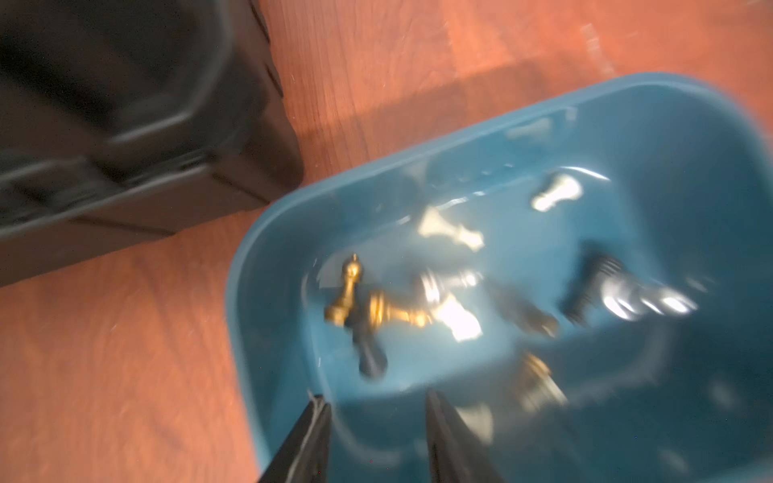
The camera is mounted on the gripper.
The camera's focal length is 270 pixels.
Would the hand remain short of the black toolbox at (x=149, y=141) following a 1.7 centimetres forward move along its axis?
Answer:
yes
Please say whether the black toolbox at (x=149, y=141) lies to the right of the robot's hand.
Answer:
no
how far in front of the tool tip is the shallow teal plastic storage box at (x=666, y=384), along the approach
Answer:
roughly 4.4 centimetres
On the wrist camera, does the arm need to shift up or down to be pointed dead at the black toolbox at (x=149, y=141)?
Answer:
up
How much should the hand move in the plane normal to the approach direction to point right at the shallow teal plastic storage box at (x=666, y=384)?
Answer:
right 16.8 centimetres, down 5.3 centimetres
